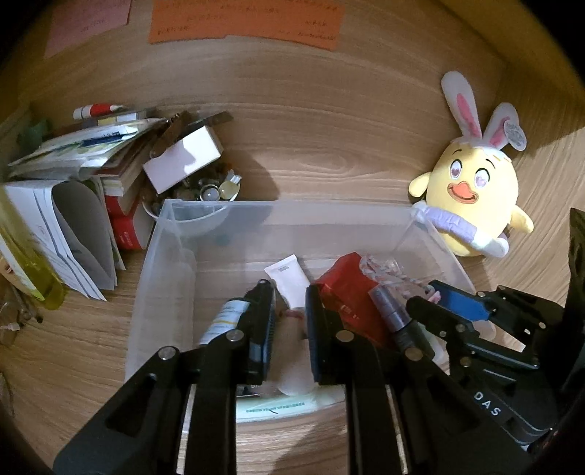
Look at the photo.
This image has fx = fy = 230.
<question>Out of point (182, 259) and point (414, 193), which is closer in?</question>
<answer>point (182, 259)</answer>
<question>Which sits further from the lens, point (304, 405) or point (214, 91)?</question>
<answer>point (214, 91)</answer>
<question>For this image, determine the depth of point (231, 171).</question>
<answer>approx. 9.1 in</answer>
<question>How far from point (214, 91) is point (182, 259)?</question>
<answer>approx. 7.2 in</answer>
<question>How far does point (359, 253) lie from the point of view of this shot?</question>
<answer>approx. 10.1 in</answer>
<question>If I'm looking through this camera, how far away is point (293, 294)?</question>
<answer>approx. 7.7 in</answer>
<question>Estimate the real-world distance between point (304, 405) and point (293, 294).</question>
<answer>approx. 3.9 in</answer>
